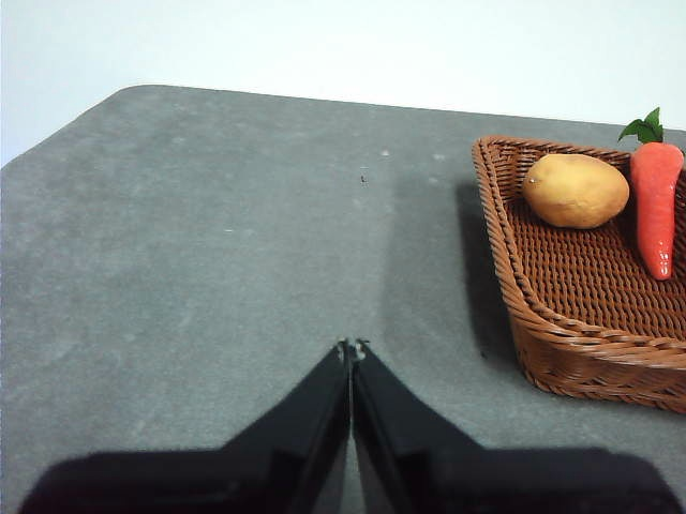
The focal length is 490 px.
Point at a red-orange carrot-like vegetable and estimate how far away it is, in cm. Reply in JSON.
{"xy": [656, 205], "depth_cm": 38.7}
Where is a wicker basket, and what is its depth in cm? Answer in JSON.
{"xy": [557, 354], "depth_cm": 24.9}
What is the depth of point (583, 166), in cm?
39.0
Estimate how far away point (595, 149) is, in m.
0.446
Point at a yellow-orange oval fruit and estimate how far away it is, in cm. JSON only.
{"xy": [576, 192], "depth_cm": 38.1}
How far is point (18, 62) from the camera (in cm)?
70.3
